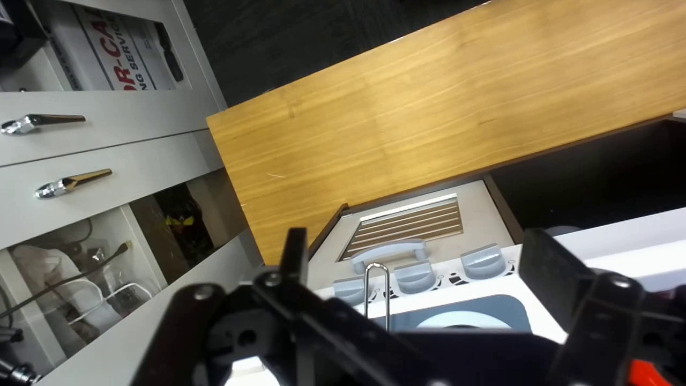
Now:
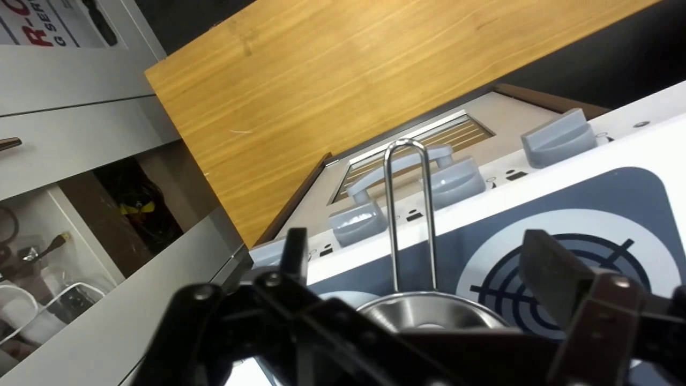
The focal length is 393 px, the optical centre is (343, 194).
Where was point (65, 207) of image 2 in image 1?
[130, 220]
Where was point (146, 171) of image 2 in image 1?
[190, 190]
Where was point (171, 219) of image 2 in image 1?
[205, 232]
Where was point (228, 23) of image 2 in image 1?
[278, 90]
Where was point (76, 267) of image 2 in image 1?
[131, 270]
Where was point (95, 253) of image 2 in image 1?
[147, 260]
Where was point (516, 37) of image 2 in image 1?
[509, 136]
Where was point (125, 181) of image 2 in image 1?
[173, 197]
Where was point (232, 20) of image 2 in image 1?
[283, 89]
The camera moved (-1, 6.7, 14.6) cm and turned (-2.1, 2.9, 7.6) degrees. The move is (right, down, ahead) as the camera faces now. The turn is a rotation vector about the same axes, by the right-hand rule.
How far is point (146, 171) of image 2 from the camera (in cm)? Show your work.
Same point in image 1: (190, 190)
Lens distortion: small
Without the rotation = (190, 190) rotated by (2.1, -2.9, -7.6) degrees = (167, 197)
Parallax in y = 197 − 171 = 26 px
Pixels from centre = 197 − 194 = 3 px
Depth = (focal length × move down − pixels from centre × move ahead) / parallax = (393 × 6.7 − 3 × 14.6) / 26 = (2633.1 − 43.8) / 26 = 2589.3 / 26 = 99.6 cm
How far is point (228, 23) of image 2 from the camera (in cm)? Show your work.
Same point in image 1: (278, 90)
Lens distortion: small
Without the rotation = (278, 90) rotated by (2.1, -2.9, -7.6) degrees = (242, 84)
Parallax in y = 84 − 23 = 61 px
Pixels from centre = 84 − 194 = -110 px
Depth = (focal length × move down − pixels from centre × move ahead) / parallax = (393 × 6.7 − (-110) × 14.6) / 61 = (2633.1 − (-1606)) / 61 = 4239.1 / 61 = 69.5 cm
